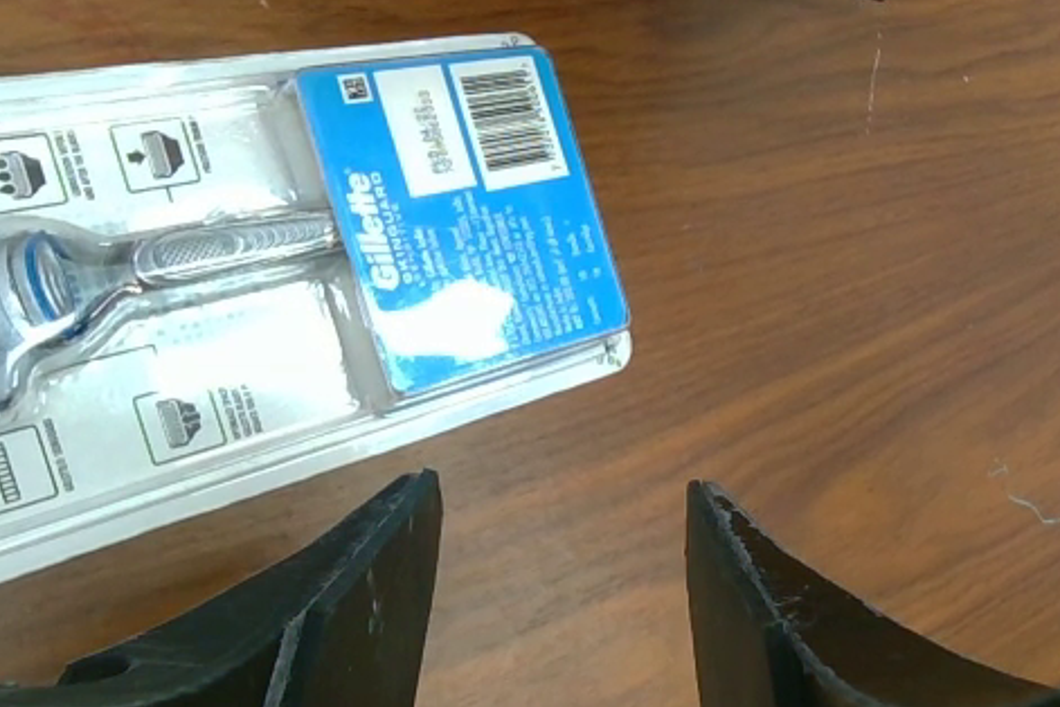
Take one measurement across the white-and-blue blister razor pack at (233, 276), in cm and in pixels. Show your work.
Physical size ≈ 10.6 cm
Opposite edges: (214, 61), (253, 494)
Size in the image = √((253 - 214)² + (494 - 61)²) = 435 px
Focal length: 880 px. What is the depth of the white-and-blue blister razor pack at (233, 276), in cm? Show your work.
Distance from the camera = focal length · physical size / size in the image = 880 · 10.6 / 435 = 21.4 cm
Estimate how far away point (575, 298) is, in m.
0.232
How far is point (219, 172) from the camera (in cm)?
21.1
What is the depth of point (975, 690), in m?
0.066
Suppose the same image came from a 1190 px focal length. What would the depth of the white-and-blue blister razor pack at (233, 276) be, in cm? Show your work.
Distance from the camera = focal length · physical size / size in the image = 1190 · 10.6 / 435 = 29.0 cm
